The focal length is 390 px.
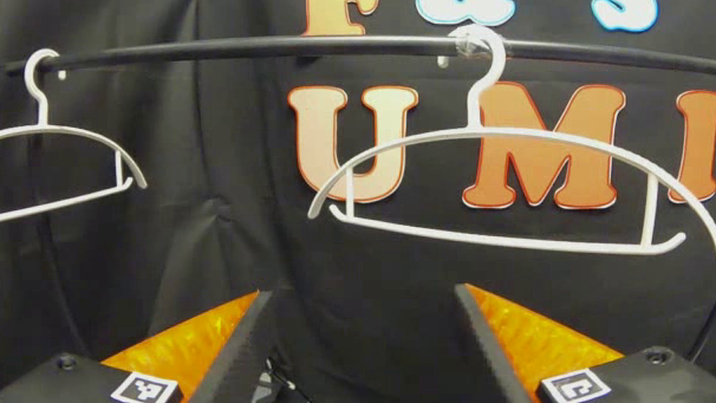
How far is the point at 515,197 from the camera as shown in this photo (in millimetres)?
755

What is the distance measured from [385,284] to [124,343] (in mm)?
698

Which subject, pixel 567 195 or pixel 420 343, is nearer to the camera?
pixel 567 195

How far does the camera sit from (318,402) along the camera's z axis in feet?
3.798

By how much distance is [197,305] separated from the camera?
0.983 metres

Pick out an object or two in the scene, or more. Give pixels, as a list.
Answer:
- black rail (386, 47)

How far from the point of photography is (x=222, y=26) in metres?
0.941

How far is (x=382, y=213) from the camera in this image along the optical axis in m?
0.874

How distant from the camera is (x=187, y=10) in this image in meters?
0.902

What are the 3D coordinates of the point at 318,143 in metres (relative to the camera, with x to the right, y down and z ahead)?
(-0.098, -0.161, 0.921)

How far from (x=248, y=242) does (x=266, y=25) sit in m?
0.702

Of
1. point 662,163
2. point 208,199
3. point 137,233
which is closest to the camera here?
point 662,163

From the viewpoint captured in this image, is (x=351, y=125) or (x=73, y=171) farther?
(x=351, y=125)

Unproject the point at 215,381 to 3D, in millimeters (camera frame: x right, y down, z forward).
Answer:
(-39, 60, 91)

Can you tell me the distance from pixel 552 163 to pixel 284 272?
790 millimetres

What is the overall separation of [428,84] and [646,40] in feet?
1.763

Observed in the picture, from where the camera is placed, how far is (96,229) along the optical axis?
71.5 centimetres

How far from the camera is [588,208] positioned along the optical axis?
2.298ft
